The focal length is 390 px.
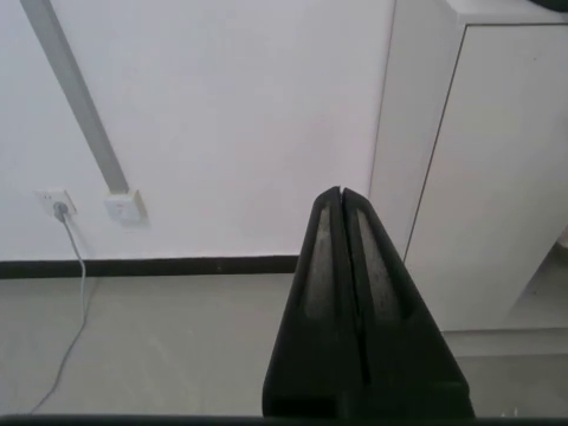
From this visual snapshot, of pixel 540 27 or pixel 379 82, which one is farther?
pixel 379 82

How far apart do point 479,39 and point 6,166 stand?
81.5 centimetres

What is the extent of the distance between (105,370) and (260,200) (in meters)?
0.478

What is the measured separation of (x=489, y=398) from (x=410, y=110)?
625 millimetres

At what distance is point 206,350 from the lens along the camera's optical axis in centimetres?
83.3

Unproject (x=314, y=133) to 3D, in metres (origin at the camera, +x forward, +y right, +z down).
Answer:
(0.700, 0.055, -0.145)

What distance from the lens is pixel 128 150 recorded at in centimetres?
72.9

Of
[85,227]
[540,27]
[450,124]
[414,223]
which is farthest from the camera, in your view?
[85,227]

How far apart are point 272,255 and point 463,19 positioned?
668 mm

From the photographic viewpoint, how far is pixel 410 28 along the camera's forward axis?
476 mm

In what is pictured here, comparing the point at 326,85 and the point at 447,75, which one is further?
the point at 326,85

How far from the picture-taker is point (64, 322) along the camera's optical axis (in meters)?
0.886

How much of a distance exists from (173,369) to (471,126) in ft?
2.388

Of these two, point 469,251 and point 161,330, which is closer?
point 469,251

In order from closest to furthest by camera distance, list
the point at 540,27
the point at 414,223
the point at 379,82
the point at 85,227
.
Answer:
the point at 540,27
the point at 414,223
the point at 379,82
the point at 85,227

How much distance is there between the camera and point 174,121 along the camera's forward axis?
689 millimetres

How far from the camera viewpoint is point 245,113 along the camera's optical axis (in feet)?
2.224

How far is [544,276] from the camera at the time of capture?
77.2 cm

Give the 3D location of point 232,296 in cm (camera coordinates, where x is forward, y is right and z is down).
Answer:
(91.0, -12.0, 19.5)

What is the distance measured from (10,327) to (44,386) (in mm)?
178

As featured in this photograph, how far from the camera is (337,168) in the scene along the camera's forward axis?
0.750 m

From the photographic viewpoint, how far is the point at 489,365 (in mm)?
793

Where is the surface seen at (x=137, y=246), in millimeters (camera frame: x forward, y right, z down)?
(894, -331, 77)
